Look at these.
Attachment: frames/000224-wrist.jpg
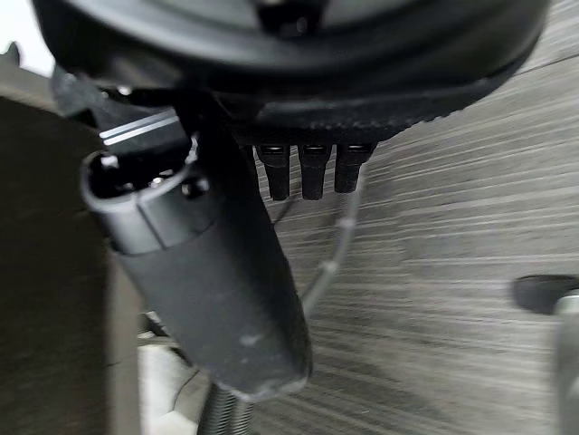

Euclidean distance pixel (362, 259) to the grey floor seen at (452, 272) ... 205 millimeters
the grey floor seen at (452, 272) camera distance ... 579 millimeters
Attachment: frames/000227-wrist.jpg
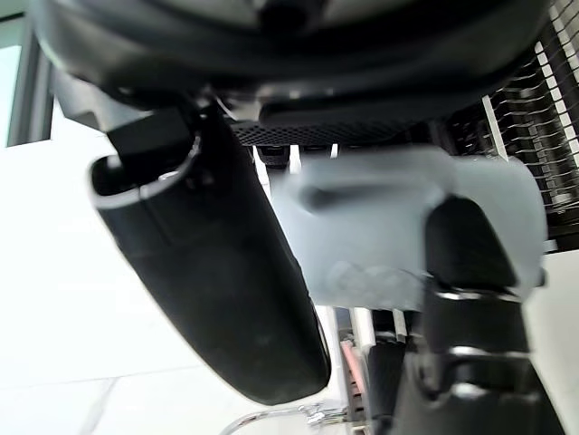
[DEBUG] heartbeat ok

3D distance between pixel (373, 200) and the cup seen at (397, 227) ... 15 millimeters
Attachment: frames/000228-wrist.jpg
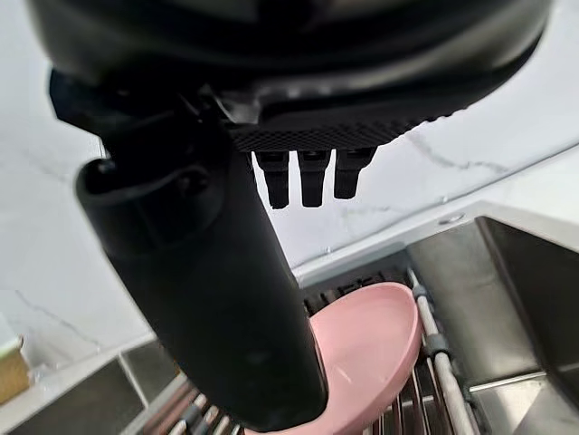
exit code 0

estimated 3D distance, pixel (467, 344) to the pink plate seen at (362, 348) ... 171 millimeters
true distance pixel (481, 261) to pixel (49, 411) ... 718 millimeters
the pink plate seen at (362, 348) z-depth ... 225 millimeters
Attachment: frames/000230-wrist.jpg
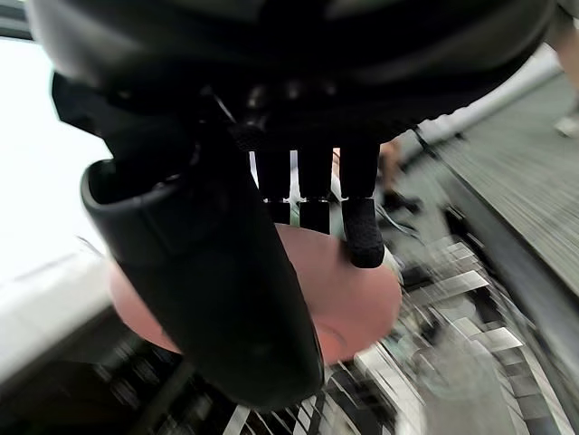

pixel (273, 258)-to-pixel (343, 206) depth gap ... 63 millimeters
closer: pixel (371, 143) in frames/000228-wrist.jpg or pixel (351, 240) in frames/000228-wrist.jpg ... Pixel (371, 143) in frames/000228-wrist.jpg
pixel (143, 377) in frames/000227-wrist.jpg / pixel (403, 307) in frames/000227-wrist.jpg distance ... 796 millimeters
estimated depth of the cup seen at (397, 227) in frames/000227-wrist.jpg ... 110 millimeters
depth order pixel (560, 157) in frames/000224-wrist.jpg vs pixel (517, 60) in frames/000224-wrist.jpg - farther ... Pixel (560, 157) in frames/000224-wrist.jpg
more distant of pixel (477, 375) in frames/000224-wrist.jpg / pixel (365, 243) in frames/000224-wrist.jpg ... Pixel (365, 243) in frames/000224-wrist.jpg
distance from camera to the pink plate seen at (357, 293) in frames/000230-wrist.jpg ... 130 millimeters
